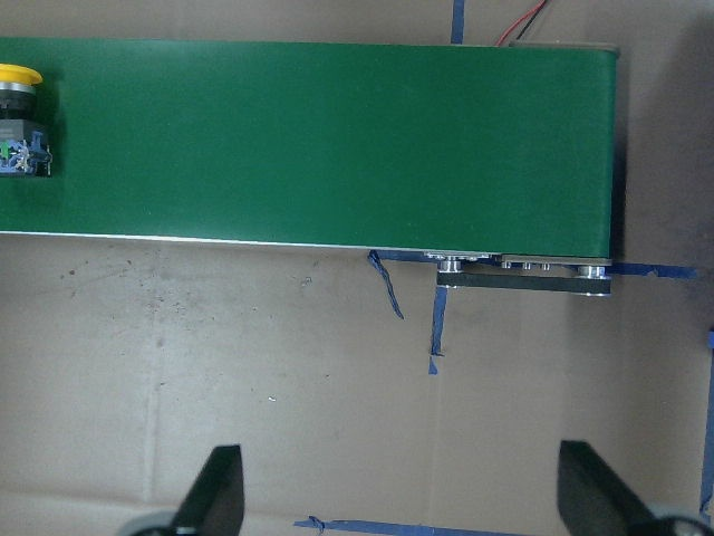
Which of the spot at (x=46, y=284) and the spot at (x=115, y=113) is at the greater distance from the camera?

spot at (x=46, y=284)

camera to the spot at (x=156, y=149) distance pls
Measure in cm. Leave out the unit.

38.8

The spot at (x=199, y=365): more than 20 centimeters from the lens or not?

yes

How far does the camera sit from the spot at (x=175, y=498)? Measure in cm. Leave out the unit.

46.4

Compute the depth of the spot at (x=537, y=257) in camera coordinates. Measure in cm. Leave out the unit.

37.1

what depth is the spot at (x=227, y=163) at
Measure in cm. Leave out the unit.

38.6

